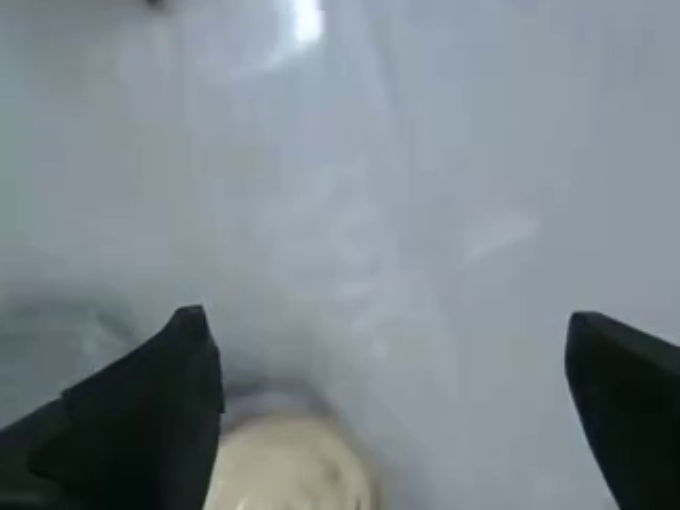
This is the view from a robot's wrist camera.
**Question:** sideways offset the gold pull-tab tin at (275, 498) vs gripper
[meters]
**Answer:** left by 0.038

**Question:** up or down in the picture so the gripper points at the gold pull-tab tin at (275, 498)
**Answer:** down

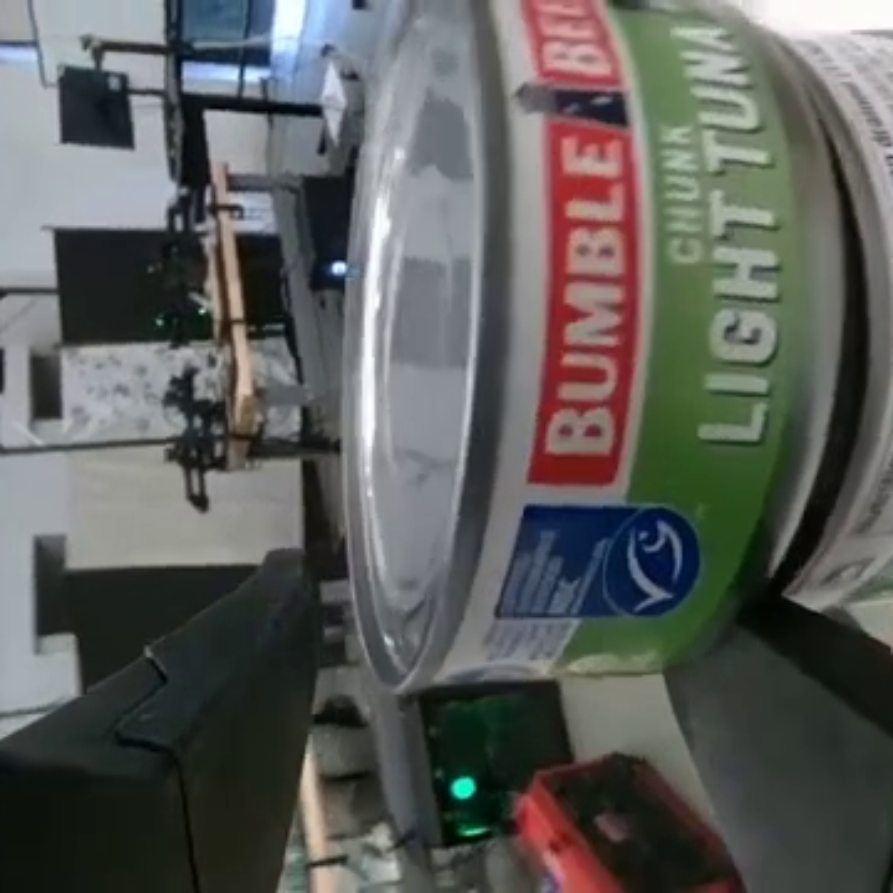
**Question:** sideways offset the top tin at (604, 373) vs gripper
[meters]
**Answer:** right by 0.008

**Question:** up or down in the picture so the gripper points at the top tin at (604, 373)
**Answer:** up

